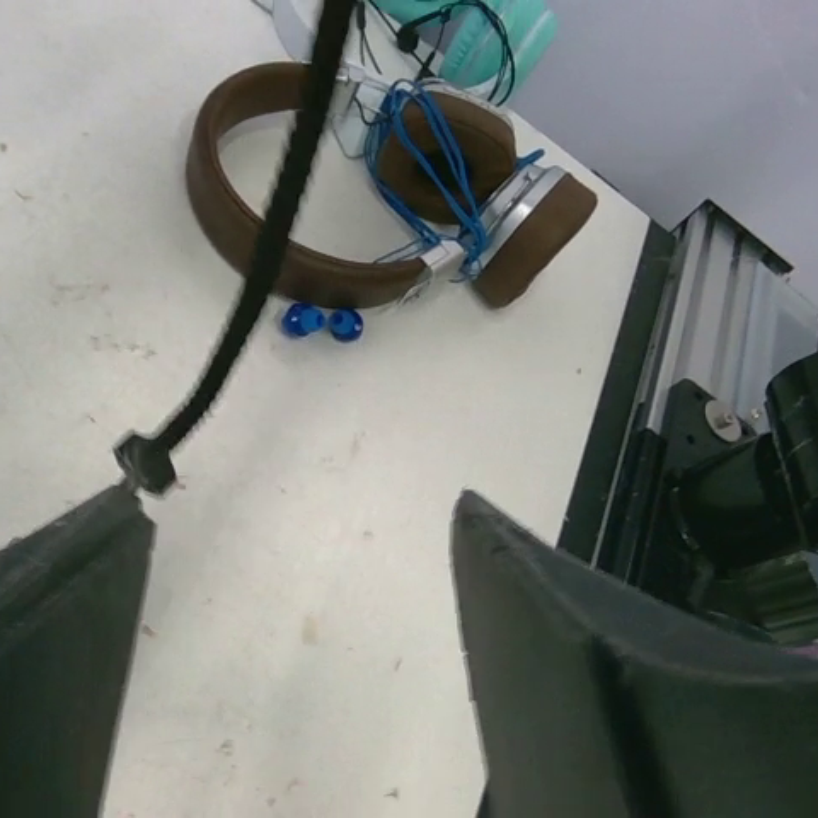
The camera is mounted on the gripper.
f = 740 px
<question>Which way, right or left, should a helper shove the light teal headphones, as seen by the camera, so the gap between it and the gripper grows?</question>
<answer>right</answer>
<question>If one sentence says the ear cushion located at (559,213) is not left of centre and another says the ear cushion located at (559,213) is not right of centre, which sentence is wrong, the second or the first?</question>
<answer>the second</answer>
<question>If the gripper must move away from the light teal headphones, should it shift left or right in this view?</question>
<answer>left</answer>
